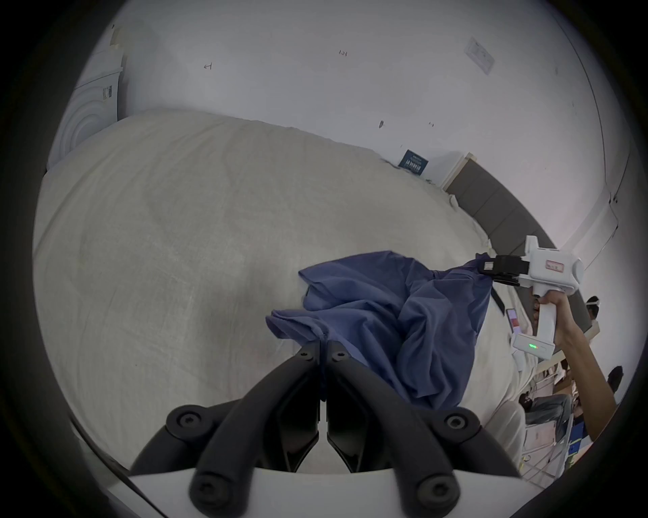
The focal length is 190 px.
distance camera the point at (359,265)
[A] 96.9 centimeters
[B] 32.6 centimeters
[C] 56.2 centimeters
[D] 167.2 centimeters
[B] 32.6 centimeters
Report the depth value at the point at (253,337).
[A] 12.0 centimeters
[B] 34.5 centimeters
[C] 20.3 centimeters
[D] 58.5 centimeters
[C] 20.3 centimeters
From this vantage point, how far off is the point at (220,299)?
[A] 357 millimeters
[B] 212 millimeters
[B] 212 millimeters
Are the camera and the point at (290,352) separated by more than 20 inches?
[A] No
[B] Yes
[A] No
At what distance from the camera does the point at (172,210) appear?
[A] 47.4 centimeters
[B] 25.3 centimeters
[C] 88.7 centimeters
[B] 25.3 centimeters
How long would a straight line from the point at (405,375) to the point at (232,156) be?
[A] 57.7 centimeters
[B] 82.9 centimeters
[A] 57.7 centimeters
